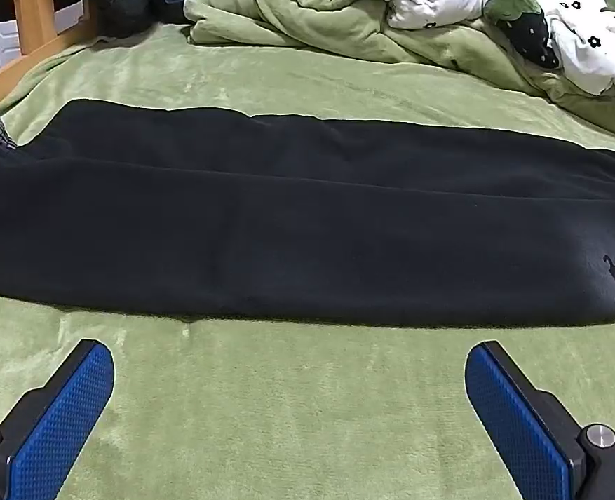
Operator: Is the point at (x=316, y=321) less than 0.6m from the camera? Return a boolean.
Robot: true
Operator: distance camera the point at (x=542, y=57)
Answer in m.
Robot: 0.707m
Operator: Quick one: depth of the point at (x=482, y=103)? Answer in m.
Robot: 0.688m
Operator: Length of the straight line joining the point at (x=369, y=22) and the point at (x=542, y=57)? Answer in m.
Robot: 0.359m
Operator: How far back from the point at (x=226, y=233) is the point at (x=369, y=22) along the optical axis? Answer in m.
Robot: 0.387m
Operator: Who's closer to the camera, the point at (x=74, y=83) or the point at (x=221, y=246)?
Robot: the point at (x=221, y=246)
